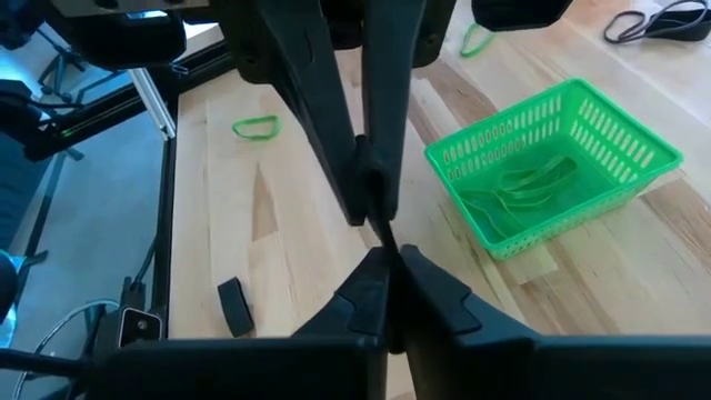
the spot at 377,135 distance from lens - 9 centimetres.
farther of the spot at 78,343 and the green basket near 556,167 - The spot at 78,343.
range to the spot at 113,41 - 13 centimetres.
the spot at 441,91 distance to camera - 43 centimetres.
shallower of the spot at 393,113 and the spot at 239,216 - The spot at 393,113.
